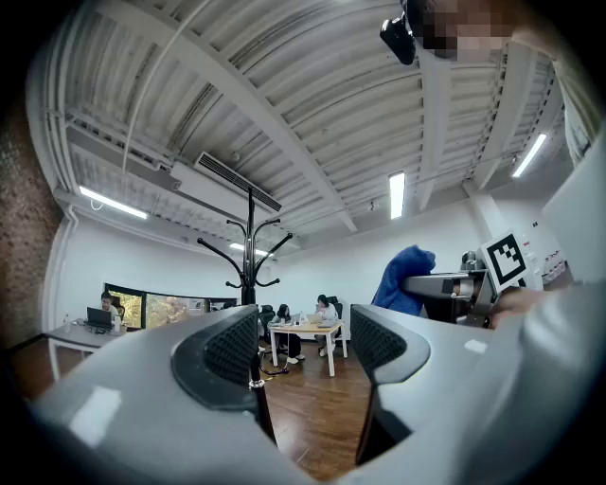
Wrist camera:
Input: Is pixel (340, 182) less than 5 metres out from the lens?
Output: Yes
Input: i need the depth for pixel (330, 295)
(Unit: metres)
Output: About 3.321 metres from the camera.
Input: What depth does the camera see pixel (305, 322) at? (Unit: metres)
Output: Close to 2.500 metres.
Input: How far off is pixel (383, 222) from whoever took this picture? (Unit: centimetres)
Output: Maybe 315.8 centimetres.
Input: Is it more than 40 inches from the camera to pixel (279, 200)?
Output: Yes
